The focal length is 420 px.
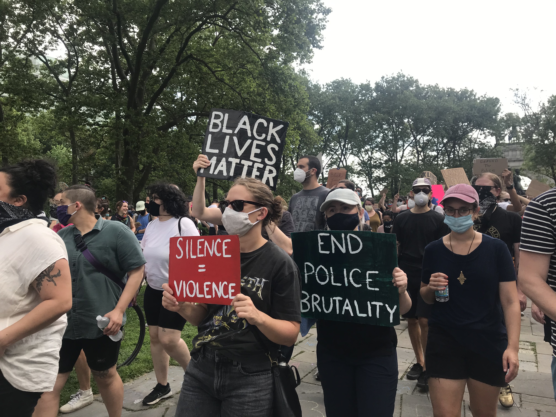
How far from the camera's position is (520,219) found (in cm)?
471

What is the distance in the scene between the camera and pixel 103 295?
3230 millimetres

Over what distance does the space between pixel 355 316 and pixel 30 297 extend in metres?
1.78

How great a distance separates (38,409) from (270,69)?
15640mm

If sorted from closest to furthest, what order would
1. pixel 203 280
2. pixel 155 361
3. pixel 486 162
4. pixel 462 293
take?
pixel 203 280 → pixel 462 293 → pixel 155 361 → pixel 486 162

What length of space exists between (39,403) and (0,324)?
1024 millimetres

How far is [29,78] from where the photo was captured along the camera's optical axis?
16188 mm

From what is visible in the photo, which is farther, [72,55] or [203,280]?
[72,55]

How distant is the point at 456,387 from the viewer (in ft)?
8.92

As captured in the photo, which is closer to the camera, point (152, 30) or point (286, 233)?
point (286, 233)

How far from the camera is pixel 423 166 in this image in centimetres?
3597

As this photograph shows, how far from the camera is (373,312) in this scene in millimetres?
2473

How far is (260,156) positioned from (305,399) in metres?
2.46

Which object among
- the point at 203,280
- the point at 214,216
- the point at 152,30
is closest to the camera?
the point at 203,280

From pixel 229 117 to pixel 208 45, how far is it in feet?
53.6

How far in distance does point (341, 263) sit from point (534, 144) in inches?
1384

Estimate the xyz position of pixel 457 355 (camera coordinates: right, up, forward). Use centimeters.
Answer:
(117, -96, 276)

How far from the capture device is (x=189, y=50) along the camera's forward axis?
1816cm

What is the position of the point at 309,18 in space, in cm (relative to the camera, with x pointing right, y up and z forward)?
(132, 797, 1773)

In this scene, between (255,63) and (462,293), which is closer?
(462,293)

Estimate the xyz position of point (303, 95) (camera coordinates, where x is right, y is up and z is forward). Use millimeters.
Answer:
(1110, 4989, 18656)

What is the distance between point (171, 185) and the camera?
433 centimetres

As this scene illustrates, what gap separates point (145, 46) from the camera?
1655cm
